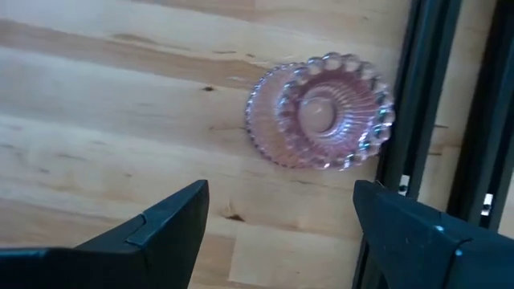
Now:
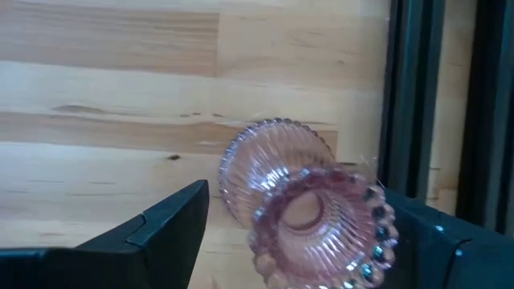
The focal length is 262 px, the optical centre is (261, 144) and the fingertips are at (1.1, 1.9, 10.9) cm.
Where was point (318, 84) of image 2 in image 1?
[343, 36]
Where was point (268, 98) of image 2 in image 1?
[297, 44]
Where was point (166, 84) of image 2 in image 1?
[208, 23]
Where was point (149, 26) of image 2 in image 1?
out of view
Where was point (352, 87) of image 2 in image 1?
[373, 43]
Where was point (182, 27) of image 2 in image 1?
out of view
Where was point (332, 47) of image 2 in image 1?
[359, 4]
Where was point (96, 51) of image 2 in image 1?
out of view
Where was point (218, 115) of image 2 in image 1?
[251, 55]
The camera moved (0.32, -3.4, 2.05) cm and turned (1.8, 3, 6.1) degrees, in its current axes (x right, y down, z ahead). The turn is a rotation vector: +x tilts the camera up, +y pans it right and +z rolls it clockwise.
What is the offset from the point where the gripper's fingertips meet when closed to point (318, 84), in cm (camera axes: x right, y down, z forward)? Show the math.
Same point in image 1: (343, 36)
Lens distortion: small
Corrected for the turn = (343, 36) rotated by (-1.8, -3, -6.1) degrees = (316, 40)
Disparity in y = 40 - 84 = -44 px
Pixels from centre = 40 - 144 = -104 px
Depth = (focal length * move down - pixels from centre * move ahead) / disparity = (262 * (-3.4) - (-104) * 2.05) / (-44) = (-890.8 - (-213.2)) / (-44) = -677.6 / (-44) = 15.4 cm
Right of the camera = (x - centre x) * depth / focal length = (318 - 261) * 15.4 / 262 = 3.4 cm
Down from the camera = (y - centre y) * depth / focal length = (84 - 144) * 15.4 / 262 = -3.5 cm
From the fingertips = (right, down, depth) - fingertips = (3.4, -3.5, 15.4) - (1.1, 1.9, 10.9) = (2.3, -5.4, 4.5) cm
Is that point where the fingertips would close? no
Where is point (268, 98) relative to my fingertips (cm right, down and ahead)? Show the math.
Same point in image 1: (297, 44)
Lens distortion: small
Corrected for the turn = (297, 44) rotated by (-1.8, -3, -6.1) degrees = (273, 51)
Disparity in y = 51 - 98 = -47 px
Pixels from centre = 51 - 144 = -93 px
Depth = (focal length * move down - pixels from centre * move ahead) / disparity = (262 * (-3.4) - (-93) * 2.05) / (-47) = (-890.8 - (-190.65)) / (-47) = -700.15 / (-47) = 14.9 cm
Right of the camera = (x - centre x) * depth / focal length = (268 - 261) * 14.9 / 262 = 0.4 cm
Down from the camera = (y - centre y) * depth / focal length = (98 - 144) * 14.9 / 262 = -2.6 cm
From the fingertips = (right, down, depth) - fingertips = (0.4, -2.6, 14.9) - (1.1, 1.9, 10.9) = (-0.7, -4.5, 4.0) cm
Is that point where the fingertips would close? no
